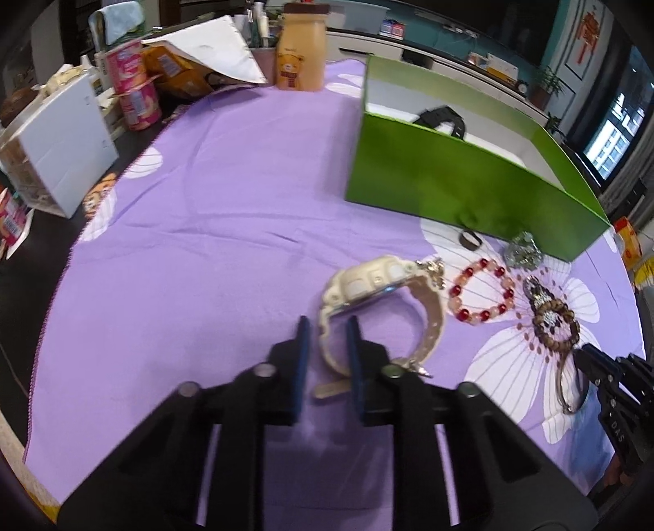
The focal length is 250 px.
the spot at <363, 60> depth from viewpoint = 51.6in
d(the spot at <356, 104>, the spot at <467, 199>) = 8.4in
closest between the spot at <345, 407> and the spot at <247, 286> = the spot at <345, 407>
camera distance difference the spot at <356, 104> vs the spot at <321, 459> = 7.5in
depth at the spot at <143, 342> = 4.4in
